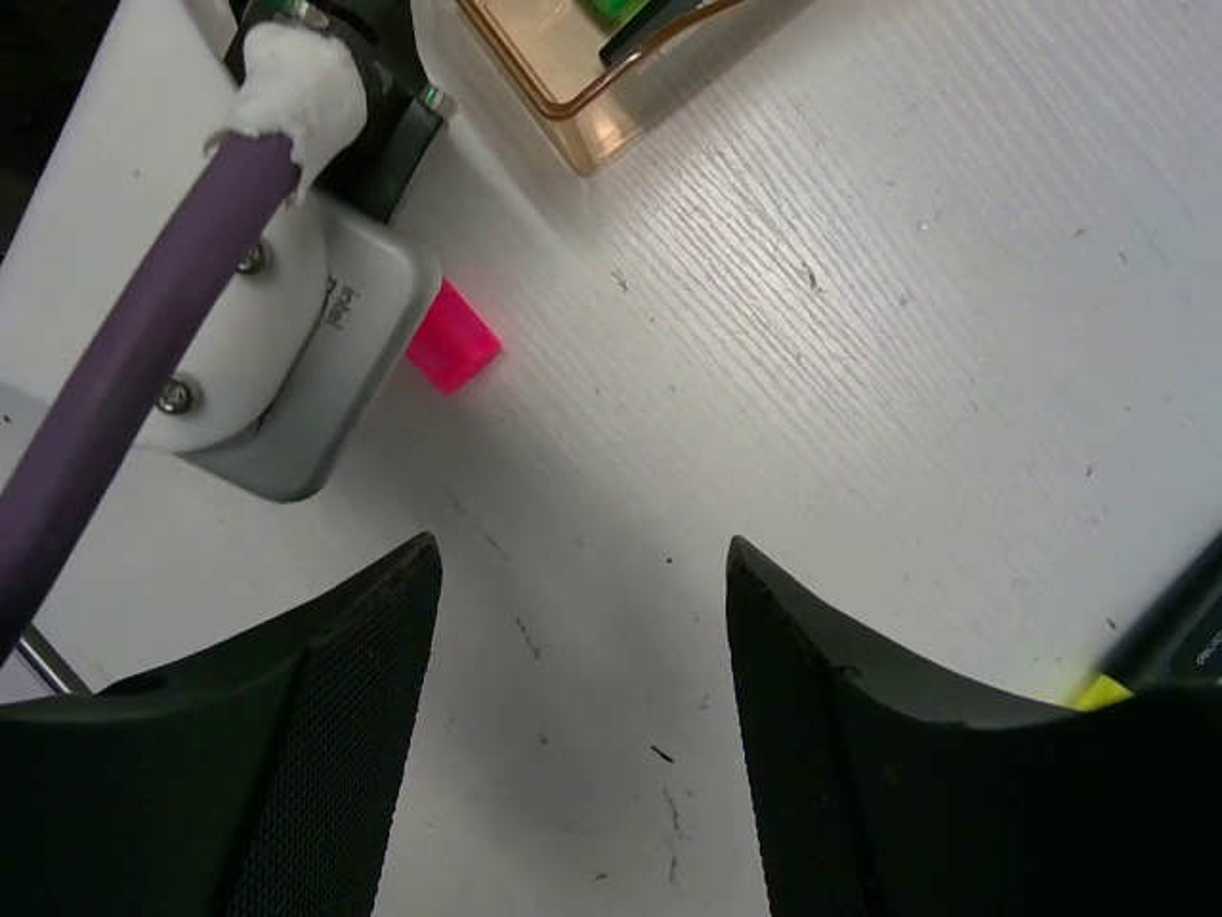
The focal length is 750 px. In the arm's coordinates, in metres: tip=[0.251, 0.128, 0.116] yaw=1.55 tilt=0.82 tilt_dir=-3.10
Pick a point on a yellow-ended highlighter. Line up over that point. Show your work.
Yellow-ended highlighter: pixel (1173, 648)
Where the gripper would land: (615, 497)
Gap right in the picture ≈ 0.176 m
Gap up in the picture ≈ -0.044 m
Picture right, in the arm's axes = (cos(yaw), sin(yaw)) = (cos(1.55), sin(1.55)) = (0.021, 1.000)
Picture up, in the arm's axes = (-sin(yaw), cos(yaw)) = (-1.000, 0.021)
Move = gap right * picture right + gap up * picture up = 0.176 * (0.021, 1.000) + (-0.044) * (-1.000, 0.021) = (0.048, 0.175) m
Target = tip + move = (0.251, 0.128) + (0.048, 0.175) = (0.299, 0.303) m
Distance to move = sqrt(0.048^2 + 0.175^2) = 0.181 m
Lined up before moving (within 0.02 m)? 0.181 >= 0.02, so no
